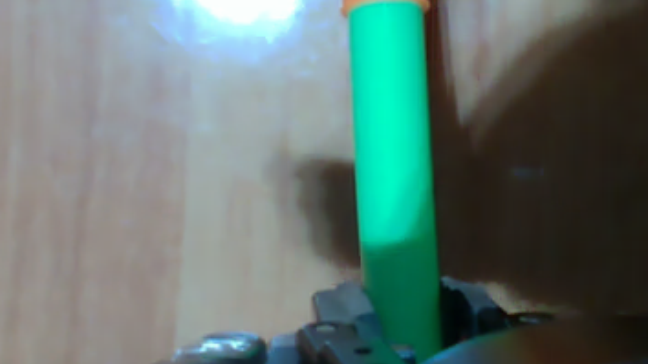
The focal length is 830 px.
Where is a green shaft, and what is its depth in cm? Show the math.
Location: (387, 42)
Edges: (357, 183), (431, 178)
Size in the image = √((431 - 357)² + (183 - 178)²) = 74 px
Actual size ≈ 1.6 cm
Distance from the camera = focal length · actual size / size in the image = 830 · 1.6 / 74 = 17.9 cm
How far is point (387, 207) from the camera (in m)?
0.18
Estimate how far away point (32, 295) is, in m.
0.30
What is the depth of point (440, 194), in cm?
27.1
